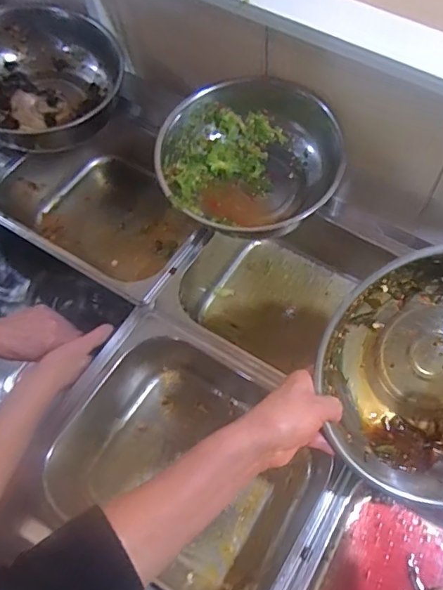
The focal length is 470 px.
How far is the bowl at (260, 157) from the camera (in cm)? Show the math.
Endpoints: (153, 155), (344, 155)
Real size ≈ 27.5 cm
Size in the image = 344 − 153 = 191 px
Depth = focal length × real size ÷ size in the image = 470 × 27.5 ÷ 191 = 67.7 cm
